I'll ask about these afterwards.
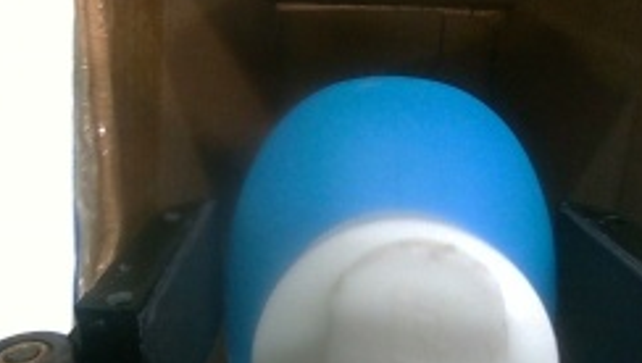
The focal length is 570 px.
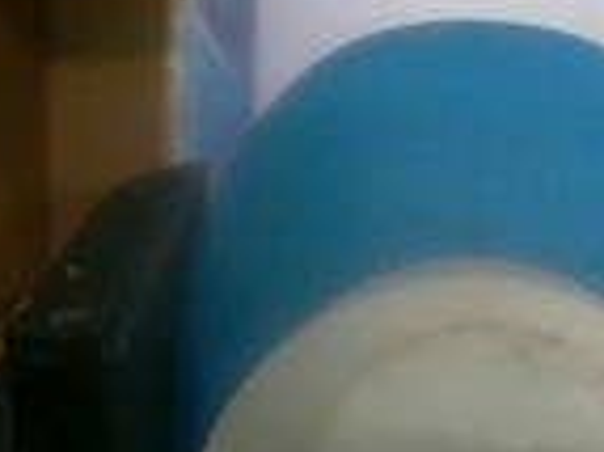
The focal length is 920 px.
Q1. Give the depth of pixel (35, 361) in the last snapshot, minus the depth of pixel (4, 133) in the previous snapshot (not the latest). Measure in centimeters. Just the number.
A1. -19.9

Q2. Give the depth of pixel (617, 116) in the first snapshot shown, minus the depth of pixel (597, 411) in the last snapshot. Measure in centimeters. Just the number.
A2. 5.2

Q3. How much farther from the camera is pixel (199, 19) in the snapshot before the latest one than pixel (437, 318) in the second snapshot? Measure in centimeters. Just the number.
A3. 4.8

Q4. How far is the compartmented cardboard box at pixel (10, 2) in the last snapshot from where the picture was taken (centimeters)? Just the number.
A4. 35.9

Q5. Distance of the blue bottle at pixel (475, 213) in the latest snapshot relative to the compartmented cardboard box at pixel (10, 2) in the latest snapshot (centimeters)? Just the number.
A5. 32.2

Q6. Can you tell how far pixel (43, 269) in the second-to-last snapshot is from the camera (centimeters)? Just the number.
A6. 27.6

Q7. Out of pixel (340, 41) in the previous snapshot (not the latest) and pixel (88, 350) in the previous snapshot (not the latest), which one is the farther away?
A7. pixel (340, 41) in the previous snapshot (not the latest)

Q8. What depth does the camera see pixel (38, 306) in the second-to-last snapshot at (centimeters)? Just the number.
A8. 27.8

